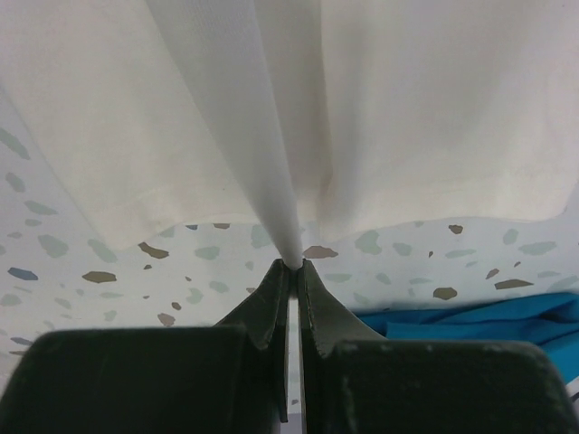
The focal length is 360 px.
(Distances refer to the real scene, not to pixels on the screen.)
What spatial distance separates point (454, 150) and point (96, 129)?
15.6 cm

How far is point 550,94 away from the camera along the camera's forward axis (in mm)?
142

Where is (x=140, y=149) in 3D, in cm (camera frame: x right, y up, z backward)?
(-6.8, 3.2, -15.5)

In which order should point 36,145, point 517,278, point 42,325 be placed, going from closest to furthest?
1. point 36,145
2. point 517,278
3. point 42,325

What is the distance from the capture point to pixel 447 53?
130 mm

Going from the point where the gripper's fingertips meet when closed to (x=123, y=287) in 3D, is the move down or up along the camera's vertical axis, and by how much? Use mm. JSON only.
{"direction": "down", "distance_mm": 25}

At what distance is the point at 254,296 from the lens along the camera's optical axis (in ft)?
0.329

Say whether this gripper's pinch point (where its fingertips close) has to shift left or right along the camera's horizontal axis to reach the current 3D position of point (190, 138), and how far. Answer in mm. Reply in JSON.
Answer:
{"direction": "left", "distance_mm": 44}

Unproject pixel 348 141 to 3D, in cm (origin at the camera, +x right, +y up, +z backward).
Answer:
(2.3, 3.5, -15.5)

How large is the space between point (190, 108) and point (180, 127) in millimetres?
11

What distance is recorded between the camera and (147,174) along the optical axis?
16.3 centimetres

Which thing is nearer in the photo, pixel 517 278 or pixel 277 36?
pixel 277 36

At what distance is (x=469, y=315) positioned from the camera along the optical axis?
0.823 feet

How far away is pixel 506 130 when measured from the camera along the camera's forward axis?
154 millimetres

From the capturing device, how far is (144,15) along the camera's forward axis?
11.8 centimetres

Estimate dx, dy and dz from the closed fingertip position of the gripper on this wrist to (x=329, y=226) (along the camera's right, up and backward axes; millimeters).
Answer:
(19, 16, -38)

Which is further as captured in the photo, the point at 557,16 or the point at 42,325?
the point at 42,325

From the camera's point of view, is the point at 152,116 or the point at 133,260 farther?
the point at 133,260

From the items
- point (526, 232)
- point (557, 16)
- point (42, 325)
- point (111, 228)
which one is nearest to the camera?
point (557, 16)

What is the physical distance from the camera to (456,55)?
13.0cm

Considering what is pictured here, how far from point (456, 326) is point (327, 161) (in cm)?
16.0

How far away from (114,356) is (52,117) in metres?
0.146

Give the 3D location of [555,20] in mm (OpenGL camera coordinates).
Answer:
(90, 71, -123)

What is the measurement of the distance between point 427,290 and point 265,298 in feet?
0.582

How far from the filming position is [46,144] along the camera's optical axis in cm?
14.7

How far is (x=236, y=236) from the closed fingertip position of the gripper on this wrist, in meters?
0.059

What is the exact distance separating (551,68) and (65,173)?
0.204 m
